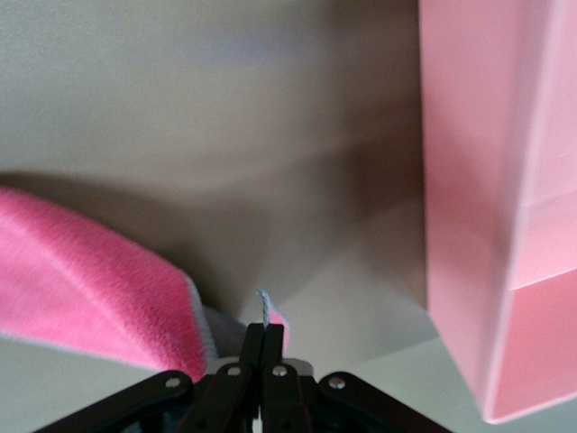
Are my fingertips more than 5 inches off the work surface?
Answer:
nope
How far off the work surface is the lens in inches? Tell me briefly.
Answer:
The camera is at 8.2 inches.
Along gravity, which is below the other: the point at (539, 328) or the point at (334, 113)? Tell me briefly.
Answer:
The point at (334, 113) is lower.
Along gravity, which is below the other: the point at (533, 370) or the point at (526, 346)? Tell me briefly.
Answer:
It's the point at (526, 346).
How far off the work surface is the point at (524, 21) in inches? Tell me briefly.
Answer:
Its height is 3.5 inches.
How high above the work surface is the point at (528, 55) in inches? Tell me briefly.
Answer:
Its height is 3.7 inches.
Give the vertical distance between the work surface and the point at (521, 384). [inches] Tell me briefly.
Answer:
It's 3.3 inches up.
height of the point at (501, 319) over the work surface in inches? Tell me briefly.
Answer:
It's 3.9 inches up.
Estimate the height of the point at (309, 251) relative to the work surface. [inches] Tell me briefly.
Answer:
It's 0.0 inches up.
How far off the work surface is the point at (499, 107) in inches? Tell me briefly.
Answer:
Its height is 3.1 inches.
